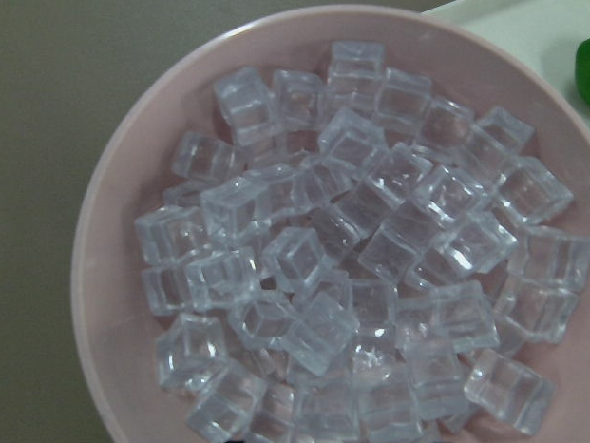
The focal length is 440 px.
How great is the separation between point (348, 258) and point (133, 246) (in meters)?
0.095

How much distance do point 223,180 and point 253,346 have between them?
0.243 ft

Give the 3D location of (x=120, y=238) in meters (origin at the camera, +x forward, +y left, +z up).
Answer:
(0.176, 0.070, -0.007)

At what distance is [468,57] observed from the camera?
18.9cm

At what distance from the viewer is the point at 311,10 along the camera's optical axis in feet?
0.598

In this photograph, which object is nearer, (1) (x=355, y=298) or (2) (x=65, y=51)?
(1) (x=355, y=298)

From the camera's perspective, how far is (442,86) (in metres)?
0.201

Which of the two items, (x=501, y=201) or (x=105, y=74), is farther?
(x=105, y=74)

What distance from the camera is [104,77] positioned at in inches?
10.78

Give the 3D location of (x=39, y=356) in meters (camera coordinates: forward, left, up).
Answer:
(0.237, 0.138, -0.073)

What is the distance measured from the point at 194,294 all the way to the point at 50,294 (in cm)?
11.1

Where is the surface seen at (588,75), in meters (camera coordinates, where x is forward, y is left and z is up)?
(0.250, -0.169, 0.084)

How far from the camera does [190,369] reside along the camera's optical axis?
0.592 feet

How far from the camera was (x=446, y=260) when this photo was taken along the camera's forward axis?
19.7cm

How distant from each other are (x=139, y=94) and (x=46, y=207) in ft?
0.284

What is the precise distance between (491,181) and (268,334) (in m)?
0.120

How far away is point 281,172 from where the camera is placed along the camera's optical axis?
201mm

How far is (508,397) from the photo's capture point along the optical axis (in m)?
0.178

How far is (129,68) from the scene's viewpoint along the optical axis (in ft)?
0.905

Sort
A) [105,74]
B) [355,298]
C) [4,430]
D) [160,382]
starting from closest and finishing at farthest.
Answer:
[160,382] < [355,298] < [4,430] < [105,74]

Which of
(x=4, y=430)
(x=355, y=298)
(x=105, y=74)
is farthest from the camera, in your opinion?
(x=105, y=74)

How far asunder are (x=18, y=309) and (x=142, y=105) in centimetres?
15.0
